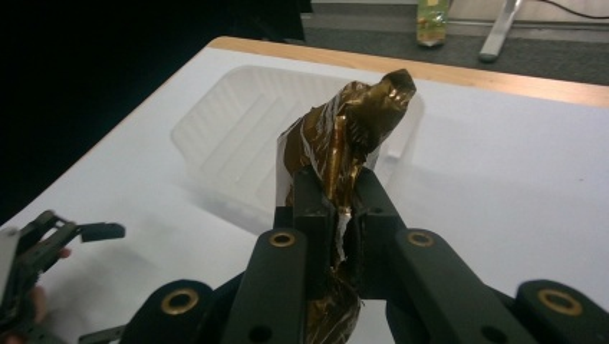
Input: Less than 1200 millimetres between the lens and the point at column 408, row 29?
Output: no
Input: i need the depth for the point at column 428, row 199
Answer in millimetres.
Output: That's 314 millimetres.
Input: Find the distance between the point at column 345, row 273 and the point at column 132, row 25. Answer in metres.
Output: Estimated: 1.001 metres.
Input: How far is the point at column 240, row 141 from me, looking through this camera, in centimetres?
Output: Close to 34.0 centimetres.
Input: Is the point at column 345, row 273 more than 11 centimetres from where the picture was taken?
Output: no
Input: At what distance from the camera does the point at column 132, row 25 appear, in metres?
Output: The camera is 0.852 metres from the point at column 132, row 25.
